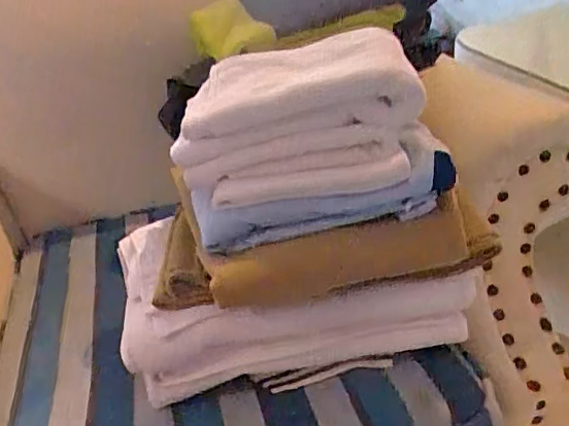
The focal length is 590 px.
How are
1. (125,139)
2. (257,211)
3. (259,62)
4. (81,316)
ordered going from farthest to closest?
(125,139)
(81,316)
(259,62)
(257,211)

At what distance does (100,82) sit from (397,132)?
18.65 inches

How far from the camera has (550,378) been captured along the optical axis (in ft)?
2.246

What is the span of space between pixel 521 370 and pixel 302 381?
0.888ft

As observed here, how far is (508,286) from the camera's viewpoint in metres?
0.749

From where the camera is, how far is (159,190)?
1.168 meters

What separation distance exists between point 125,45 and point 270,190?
12.13 inches

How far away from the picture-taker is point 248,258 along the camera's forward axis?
610 millimetres

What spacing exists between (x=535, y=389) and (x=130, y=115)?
711 mm

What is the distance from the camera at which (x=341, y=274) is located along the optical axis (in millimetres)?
618

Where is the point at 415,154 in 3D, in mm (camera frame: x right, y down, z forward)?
(136, -60, 607)

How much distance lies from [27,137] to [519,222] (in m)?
0.896

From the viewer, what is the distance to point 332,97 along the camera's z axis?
0.584 metres

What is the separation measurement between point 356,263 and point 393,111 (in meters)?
0.165

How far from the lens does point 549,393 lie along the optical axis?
2.240 ft

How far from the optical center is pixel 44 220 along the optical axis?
3.980ft

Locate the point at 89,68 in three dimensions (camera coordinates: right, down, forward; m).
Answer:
(-0.287, -0.213, 0.863)

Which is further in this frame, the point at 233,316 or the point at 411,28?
the point at 411,28

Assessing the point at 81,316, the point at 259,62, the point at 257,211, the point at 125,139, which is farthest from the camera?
the point at 125,139

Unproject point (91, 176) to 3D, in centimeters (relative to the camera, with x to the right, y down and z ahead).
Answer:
(-38.4, -7.3, 116.8)

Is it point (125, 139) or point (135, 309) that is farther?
point (125, 139)

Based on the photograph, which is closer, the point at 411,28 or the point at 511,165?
the point at 511,165

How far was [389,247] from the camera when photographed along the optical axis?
0.620 metres
